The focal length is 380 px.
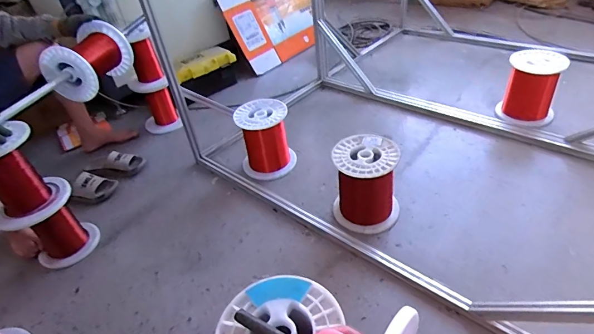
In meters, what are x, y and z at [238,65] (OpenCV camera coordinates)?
(-0.309, -0.531, 1.989)

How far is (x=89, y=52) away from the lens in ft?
4.17

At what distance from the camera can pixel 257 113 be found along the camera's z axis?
4.426 feet

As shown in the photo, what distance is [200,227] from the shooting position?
1.26 meters

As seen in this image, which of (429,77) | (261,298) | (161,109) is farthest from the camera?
(429,77)

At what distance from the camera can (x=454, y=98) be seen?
1.70m

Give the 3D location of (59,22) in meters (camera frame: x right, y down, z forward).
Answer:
(-0.835, -0.509, 1.334)

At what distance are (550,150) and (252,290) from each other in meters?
1.34

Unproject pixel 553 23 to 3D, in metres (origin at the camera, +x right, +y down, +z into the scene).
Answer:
(1.471, -0.824, 2.177)

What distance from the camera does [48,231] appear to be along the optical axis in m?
1.10

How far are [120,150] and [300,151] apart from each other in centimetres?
72.4

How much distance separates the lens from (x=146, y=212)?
1357 millimetres

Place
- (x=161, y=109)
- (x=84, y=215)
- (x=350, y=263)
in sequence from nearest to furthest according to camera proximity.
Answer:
(x=350, y=263), (x=84, y=215), (x=161, y=109)

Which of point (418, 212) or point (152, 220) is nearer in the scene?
point (418, 212)

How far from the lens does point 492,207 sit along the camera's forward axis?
120.4cm

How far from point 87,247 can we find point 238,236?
0.49 m

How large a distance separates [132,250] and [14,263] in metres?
0.38

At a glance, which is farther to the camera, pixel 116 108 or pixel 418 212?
pixel 116 108

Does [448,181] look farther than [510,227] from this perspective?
Yes

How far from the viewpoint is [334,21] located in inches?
103.84

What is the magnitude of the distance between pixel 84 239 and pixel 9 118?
43.5 cm

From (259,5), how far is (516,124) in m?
1.40

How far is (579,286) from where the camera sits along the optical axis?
955 millimetres
